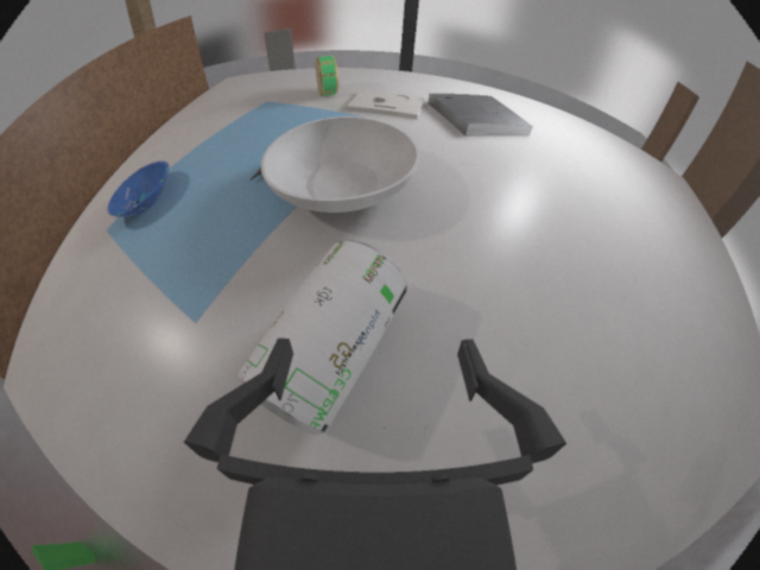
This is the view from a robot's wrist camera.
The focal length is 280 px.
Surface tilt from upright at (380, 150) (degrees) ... 50
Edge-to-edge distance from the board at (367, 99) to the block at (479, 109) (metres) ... 0.009
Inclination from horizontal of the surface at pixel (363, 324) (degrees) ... 46
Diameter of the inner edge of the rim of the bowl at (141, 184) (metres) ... 0.107
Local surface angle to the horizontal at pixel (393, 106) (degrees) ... 1
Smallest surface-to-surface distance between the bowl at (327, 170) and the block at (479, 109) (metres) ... 0.149
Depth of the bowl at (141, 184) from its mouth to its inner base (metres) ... 0.028
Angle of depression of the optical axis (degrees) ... 59
